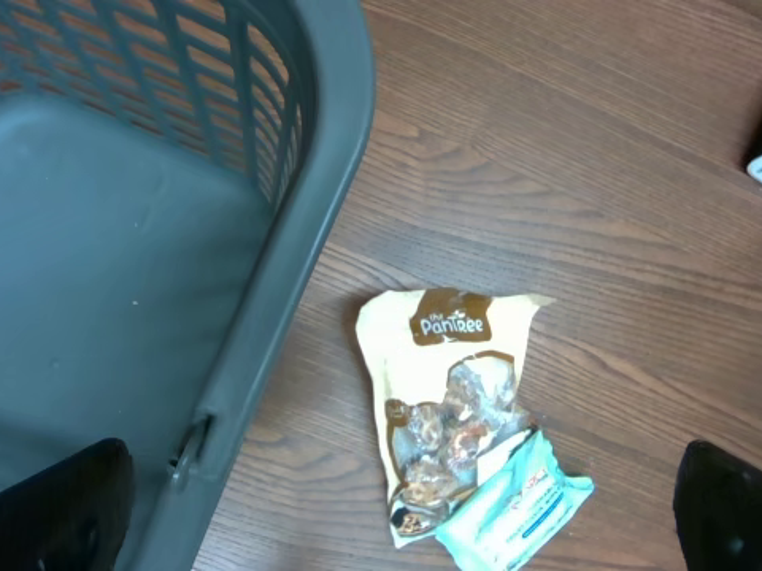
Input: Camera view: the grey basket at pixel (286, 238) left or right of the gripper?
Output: Left.
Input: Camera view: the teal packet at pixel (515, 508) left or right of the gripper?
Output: Right.
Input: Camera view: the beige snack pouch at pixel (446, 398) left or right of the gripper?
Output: Right.
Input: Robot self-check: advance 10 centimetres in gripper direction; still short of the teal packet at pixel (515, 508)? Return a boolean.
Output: True
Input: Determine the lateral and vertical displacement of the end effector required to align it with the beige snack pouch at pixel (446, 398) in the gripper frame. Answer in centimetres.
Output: 3.9 centimetres to the right, then 18.6 centimetres down.
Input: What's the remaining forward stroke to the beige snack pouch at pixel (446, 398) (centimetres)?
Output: 25.6 centimetres.
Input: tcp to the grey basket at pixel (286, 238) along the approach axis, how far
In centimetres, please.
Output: 7.3 centimetres.
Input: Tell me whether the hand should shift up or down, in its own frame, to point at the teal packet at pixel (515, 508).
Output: Down.
